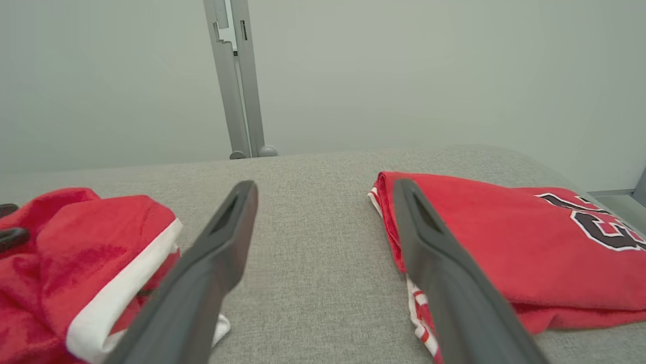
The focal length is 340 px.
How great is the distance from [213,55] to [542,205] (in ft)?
1.92

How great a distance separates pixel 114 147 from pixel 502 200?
2.430 feet

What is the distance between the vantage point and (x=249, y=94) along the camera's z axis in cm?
68.3

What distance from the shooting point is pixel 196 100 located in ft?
2.21

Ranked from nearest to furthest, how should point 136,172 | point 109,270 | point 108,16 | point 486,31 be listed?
point 109,270 → point 136,172 → point 108,16 → point 486,31

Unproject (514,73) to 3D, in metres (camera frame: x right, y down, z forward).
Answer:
(0.396, -0.223, 0.692)

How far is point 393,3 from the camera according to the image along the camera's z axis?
609mm

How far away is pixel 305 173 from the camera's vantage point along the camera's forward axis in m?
0.40

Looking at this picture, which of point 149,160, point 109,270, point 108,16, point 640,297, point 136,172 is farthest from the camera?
point 149,160

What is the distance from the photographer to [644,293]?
0.753 feet

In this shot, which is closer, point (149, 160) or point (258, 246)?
point (258, 246)

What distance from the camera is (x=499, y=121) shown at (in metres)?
0.75

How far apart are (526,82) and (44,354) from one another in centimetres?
83.5

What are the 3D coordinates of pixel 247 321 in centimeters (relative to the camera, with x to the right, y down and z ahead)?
(-5.0, 9.3, 22.9)

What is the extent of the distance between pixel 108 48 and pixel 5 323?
0.61 meters

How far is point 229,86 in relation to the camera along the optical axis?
2.191 ft

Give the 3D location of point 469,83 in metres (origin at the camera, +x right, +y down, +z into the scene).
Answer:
(0.305, -0.205, 0.698)

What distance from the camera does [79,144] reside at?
0.70m

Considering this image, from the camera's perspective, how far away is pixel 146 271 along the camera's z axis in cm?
19.0

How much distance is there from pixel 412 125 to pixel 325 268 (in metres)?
0.55

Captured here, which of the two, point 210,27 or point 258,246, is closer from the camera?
point 258,246

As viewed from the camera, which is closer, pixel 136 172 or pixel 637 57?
pixel 136 172

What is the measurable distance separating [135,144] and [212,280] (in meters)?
0.74
